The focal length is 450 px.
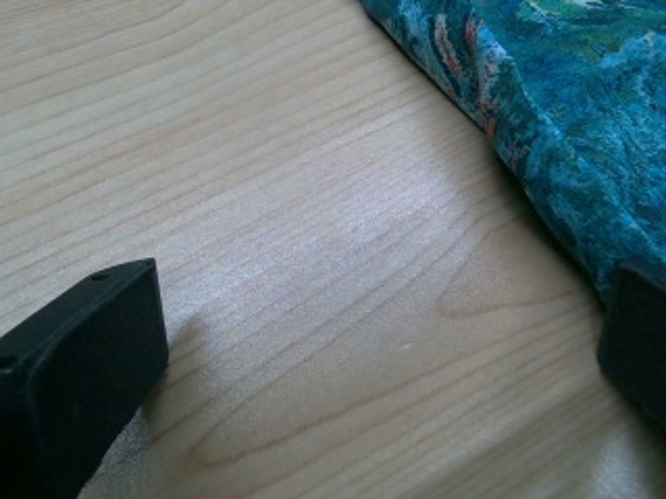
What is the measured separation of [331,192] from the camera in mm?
115

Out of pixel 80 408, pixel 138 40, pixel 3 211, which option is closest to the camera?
pixel 80 408

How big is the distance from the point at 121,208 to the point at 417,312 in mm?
77

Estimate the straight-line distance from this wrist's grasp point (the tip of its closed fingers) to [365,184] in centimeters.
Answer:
2.5

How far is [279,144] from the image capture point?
122mm

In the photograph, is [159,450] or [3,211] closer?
[159,450]

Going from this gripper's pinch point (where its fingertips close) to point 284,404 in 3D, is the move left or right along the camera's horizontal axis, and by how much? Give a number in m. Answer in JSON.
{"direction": "left", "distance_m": 0.021}

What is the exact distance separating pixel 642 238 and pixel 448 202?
43mm

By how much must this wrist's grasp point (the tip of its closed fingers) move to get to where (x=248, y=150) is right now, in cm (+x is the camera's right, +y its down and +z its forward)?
(-3.3, -3.4, 0.8)

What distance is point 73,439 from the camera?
0.061m

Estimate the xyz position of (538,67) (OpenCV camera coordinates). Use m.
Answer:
(0.059, -0.053, 0.129)

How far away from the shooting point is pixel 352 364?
0.312ft

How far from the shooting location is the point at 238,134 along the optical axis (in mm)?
124

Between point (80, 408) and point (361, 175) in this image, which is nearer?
point (80, 408)

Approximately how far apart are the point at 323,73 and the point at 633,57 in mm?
88

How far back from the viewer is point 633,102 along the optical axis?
4.83 inches

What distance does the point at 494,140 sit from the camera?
117 mm

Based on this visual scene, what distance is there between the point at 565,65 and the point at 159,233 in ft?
0.392

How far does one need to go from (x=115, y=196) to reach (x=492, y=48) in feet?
0.340

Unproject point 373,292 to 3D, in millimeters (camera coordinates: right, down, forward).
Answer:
(9, 10, 103)

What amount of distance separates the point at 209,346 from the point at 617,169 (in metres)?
0.109

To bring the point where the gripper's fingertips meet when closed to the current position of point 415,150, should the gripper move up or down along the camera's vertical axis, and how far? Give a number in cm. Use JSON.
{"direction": "up", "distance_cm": 3.4}

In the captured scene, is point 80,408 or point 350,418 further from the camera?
point 350,418

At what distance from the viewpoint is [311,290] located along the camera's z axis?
10.3 cm

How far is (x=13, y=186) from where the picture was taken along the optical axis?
0.116 m

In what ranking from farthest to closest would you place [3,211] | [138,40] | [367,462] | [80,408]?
1. [138,40]
2. [3,211]
3. [367,462]
4. [80,408]

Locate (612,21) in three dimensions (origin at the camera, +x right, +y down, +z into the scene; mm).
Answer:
(85, -69, 135)
